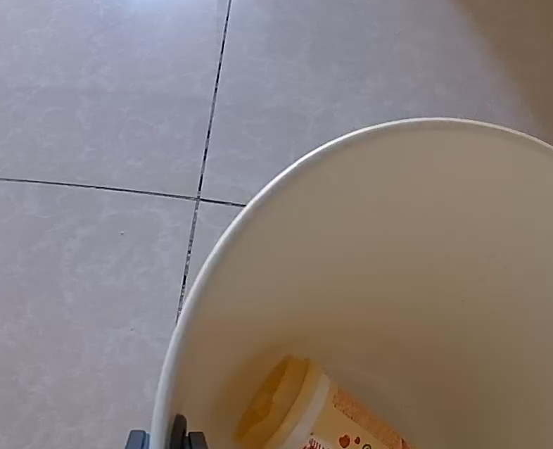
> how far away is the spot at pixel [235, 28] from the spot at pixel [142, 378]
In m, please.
around 0.391 metres
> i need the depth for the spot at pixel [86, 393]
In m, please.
around 0.372 metres
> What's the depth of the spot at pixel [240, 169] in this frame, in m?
around 0.482 metres
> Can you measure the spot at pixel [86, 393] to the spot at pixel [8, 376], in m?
around 0.068 metres
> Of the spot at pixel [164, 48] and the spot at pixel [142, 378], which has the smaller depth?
the spot at pixel [142, 378]
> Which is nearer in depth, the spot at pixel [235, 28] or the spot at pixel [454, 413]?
the spot at pixel [454, 413]
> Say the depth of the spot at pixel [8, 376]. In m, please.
around 0.367 metres
